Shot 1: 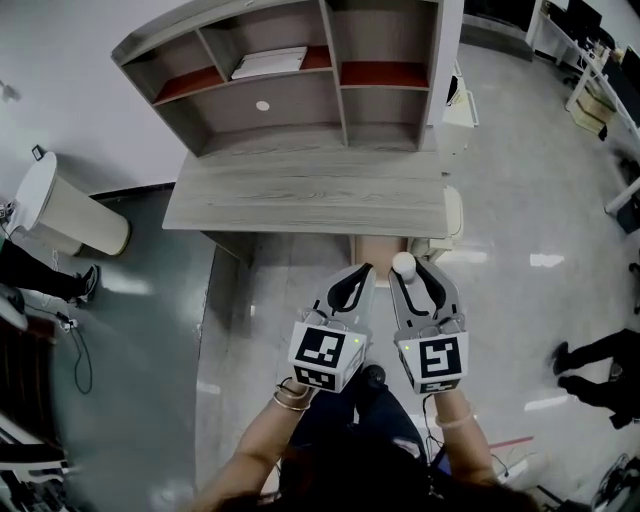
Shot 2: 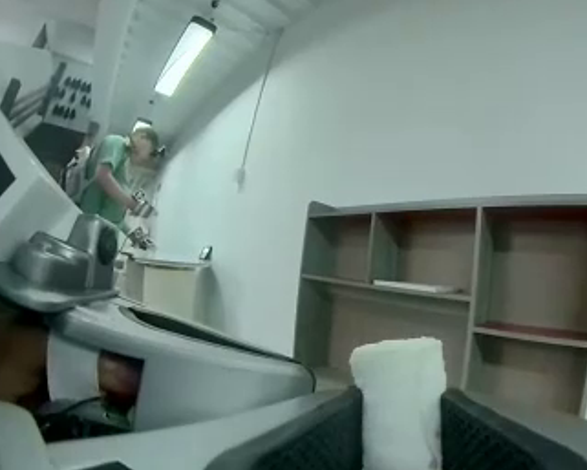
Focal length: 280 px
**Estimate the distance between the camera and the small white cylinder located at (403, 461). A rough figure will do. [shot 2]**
81 mm

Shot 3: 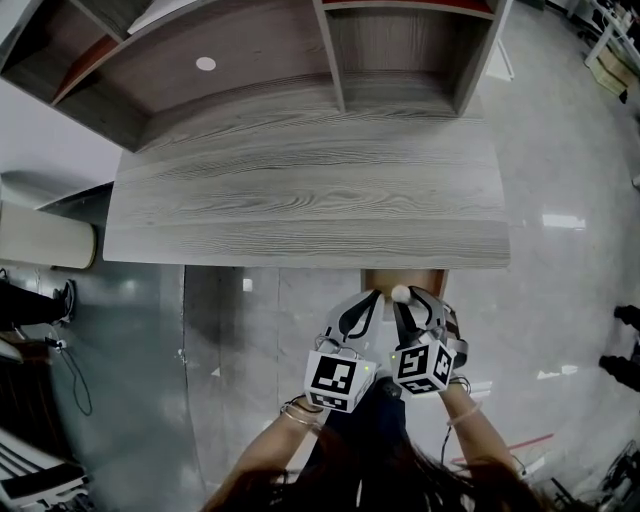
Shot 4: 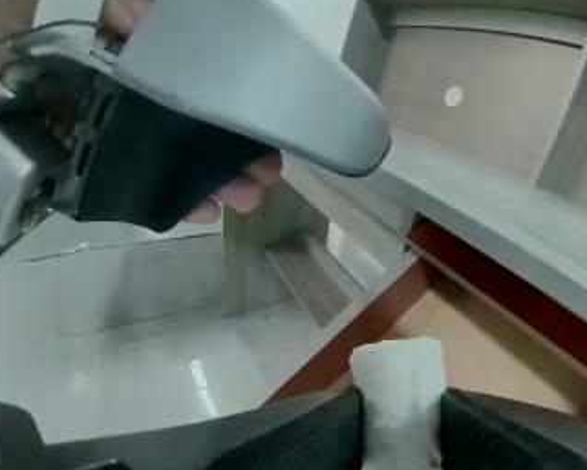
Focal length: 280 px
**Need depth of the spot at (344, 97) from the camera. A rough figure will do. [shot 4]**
69 mm

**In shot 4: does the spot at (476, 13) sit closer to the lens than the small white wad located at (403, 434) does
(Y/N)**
N

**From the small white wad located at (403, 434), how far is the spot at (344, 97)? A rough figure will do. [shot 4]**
111 mm

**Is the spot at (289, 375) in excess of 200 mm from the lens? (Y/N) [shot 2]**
N

